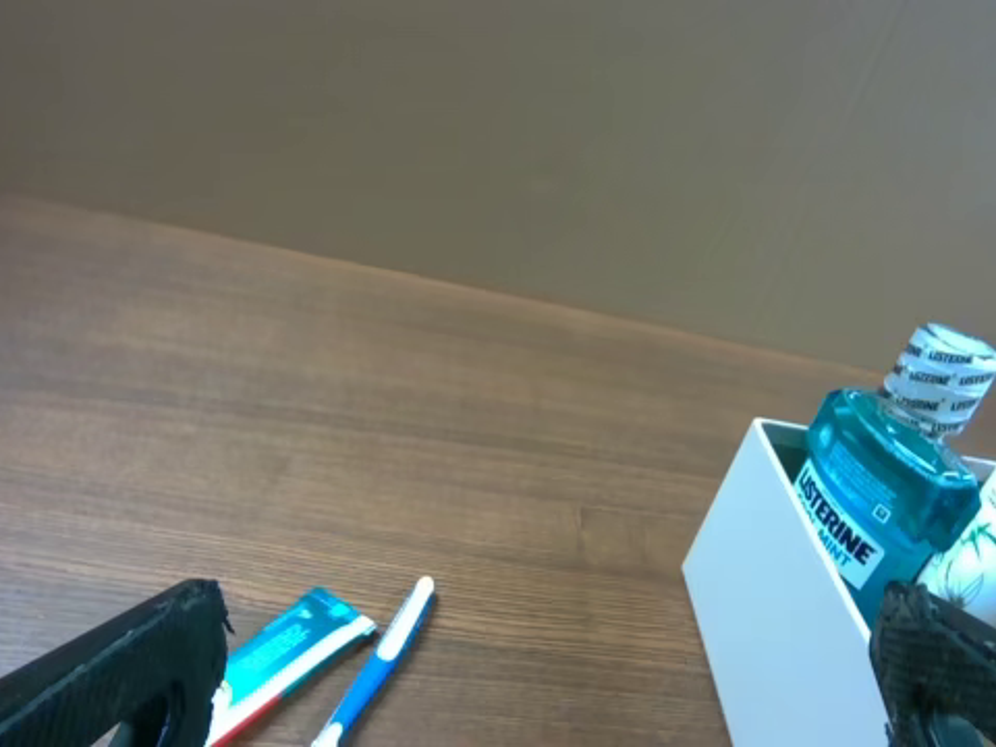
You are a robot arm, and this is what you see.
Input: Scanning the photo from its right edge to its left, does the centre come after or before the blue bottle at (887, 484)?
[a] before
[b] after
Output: [b]
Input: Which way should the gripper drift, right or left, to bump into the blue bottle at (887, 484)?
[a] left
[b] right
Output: [b]
